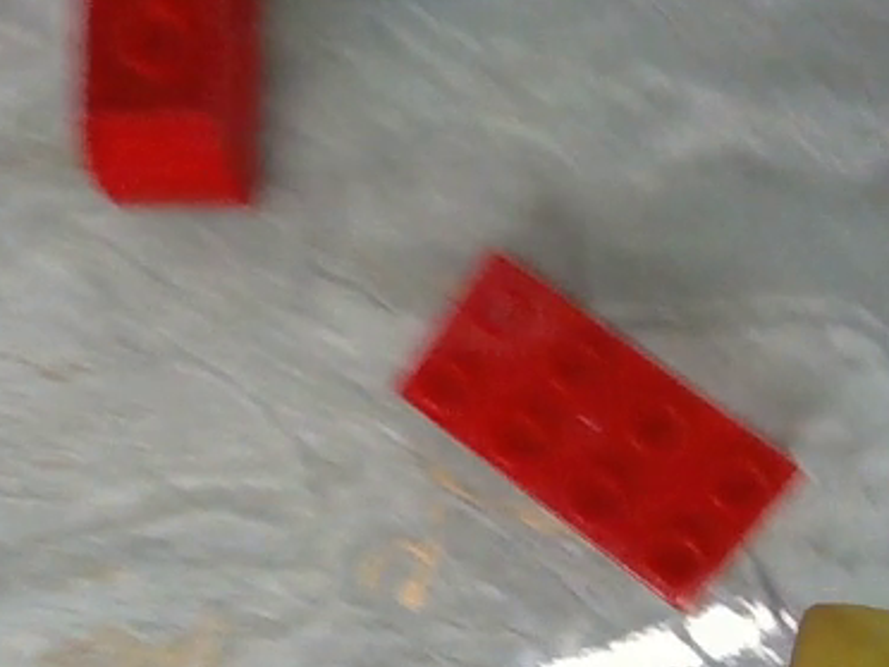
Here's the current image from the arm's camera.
- Please estimate how far the flat red eight-stud brick at (601, 421) lies ahead of the gripper tips along its pointing axis.
- 6.5 cm.
- The flat red eight-stud brick at (601, 421) sits on which side of the fingers, left or right?
- Right.
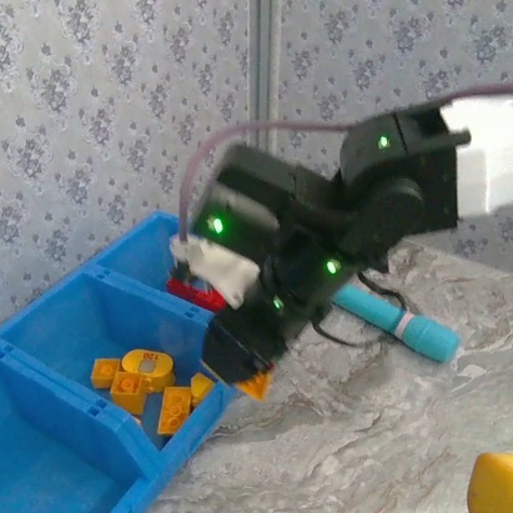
- Please estimate how far the blue bin at (59, 393) lies ahead of the gripper tips along its pointing axis.
- 31.4 cm.
- The blue bin at (59, 393) sits on which side of the fingers, left or right?
- Left.
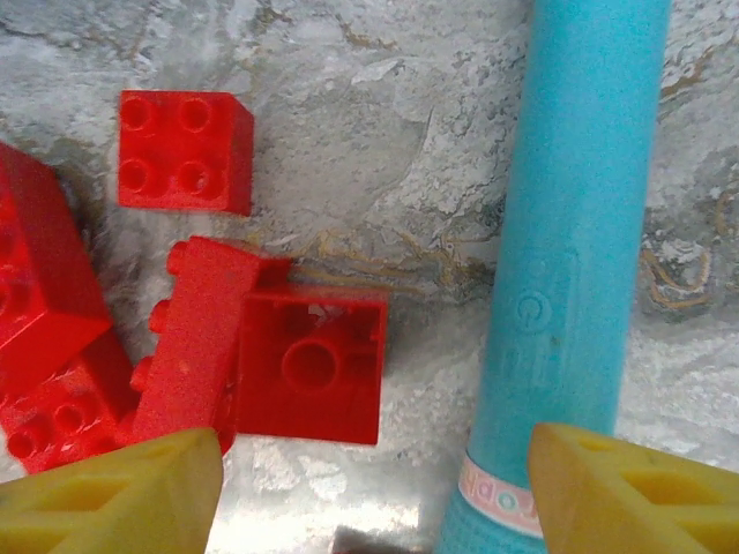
- Please estimate how far the red bricks at (185, 150) lies ahead of the gripper tips along its pointing axis.
- 5.4 cm.
- The red bricks at (185, 150) sits on which side of the fingers, left or right?
- Left.
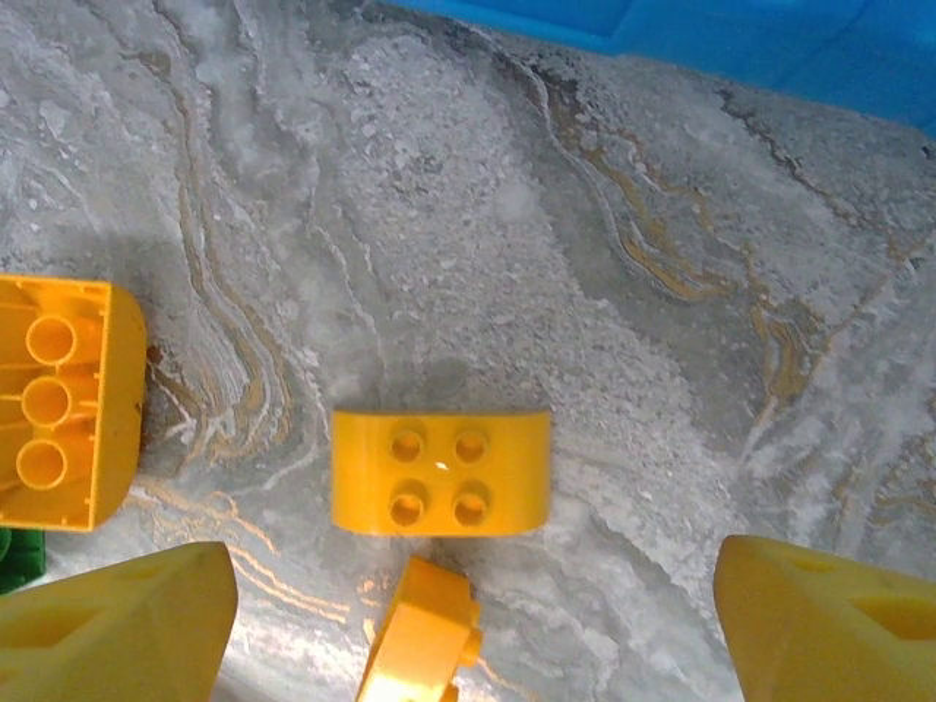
- Please estimate how far the four-stud orange-yellow lego at (440, 468) lies ahead of the gripper tips along its pointing axis.
- 5.1 cm.
